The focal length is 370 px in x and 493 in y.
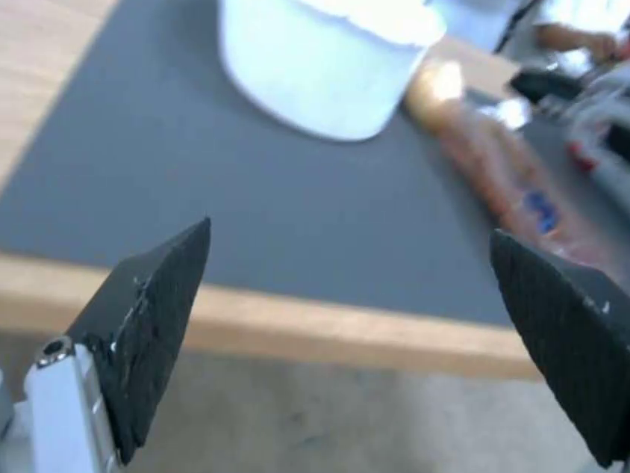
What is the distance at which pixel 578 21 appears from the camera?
185.7cm

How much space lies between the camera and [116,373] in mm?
77

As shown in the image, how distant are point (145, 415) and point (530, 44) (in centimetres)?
237.0

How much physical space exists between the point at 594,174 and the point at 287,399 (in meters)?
0.790

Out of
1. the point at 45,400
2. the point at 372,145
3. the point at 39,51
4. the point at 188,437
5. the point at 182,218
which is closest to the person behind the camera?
the point at 45,400

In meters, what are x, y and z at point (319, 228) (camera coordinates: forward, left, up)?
(0.278, -0.003, 0.005)

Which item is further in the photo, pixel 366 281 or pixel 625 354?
pixel 366 281

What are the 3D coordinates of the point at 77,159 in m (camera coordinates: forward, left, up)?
(0.236, 0.154, 0.037)

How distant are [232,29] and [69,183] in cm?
16.8

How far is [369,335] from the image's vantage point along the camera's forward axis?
24.1cm

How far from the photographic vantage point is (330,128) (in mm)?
339

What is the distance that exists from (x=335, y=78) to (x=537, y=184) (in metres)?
0.252

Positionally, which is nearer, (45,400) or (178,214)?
(45,400)

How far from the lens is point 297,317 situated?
0.228 metres

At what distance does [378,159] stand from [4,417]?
330 mm

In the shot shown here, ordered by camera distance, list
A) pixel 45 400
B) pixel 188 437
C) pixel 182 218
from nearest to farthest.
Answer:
1. pixel 45 400
2. pixel 182 218
3. pixel 188 437

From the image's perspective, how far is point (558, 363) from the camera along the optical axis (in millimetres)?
93

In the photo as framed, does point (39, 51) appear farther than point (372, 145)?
No

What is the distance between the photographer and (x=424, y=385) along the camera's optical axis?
3.893 feet

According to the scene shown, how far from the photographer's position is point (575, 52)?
67.95 inches

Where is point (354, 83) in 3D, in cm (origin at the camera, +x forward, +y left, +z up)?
(31.2, -3.4, 9.8)

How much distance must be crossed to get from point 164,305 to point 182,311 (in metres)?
0.011

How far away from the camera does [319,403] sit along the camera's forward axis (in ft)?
3.361
